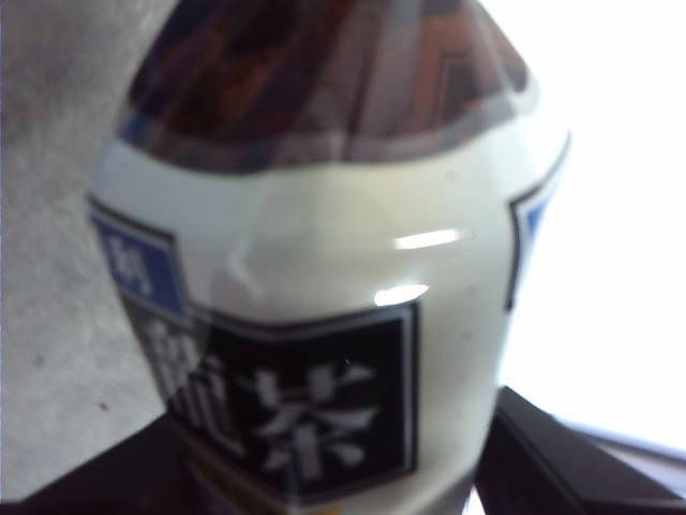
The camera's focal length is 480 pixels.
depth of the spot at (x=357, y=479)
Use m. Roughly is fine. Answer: The depth is 0.06 meters.
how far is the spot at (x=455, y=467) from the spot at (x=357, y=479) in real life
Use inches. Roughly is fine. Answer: 1 inch
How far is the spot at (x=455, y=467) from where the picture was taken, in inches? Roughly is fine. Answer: Its depth is about 3 inches.
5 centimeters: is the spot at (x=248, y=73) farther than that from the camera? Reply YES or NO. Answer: YES
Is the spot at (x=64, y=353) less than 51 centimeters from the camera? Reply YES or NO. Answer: YES
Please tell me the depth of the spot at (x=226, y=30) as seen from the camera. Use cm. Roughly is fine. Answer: Roughly 10 centimeters from the viewpoint.
